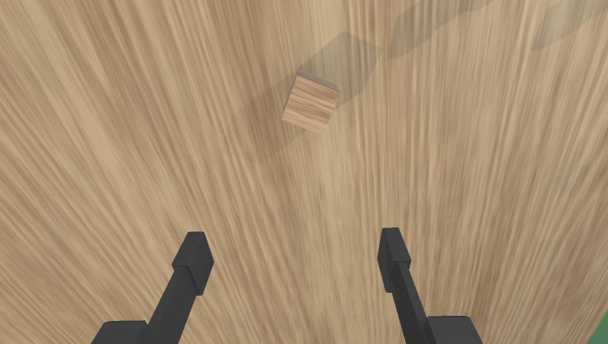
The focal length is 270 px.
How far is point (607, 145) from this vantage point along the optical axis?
230 mm

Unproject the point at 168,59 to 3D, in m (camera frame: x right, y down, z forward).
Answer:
(-0.097, -0.081, 0.193)

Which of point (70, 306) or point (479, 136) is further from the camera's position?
point (70, 306)

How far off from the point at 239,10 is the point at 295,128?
90 millimetres

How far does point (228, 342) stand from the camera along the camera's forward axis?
0.364 meters

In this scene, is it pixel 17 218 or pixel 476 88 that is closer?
pixel 476 88

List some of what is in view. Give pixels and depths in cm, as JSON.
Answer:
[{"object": "cube", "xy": [311, 102], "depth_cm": 17.8}]

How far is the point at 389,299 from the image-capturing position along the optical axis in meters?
0.326

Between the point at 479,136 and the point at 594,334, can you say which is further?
the point at 594,334

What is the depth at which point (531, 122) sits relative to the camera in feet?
0.716

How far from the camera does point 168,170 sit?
0.236 metres

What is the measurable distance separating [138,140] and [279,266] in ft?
0.610

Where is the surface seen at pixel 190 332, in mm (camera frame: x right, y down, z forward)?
(-148, 210, 352)

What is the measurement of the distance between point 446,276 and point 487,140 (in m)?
0.170

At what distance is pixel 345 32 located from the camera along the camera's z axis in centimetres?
18.5

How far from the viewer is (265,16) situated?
0.592 feet

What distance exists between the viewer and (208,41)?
0.187 metres

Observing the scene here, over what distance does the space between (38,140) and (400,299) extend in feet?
0.954
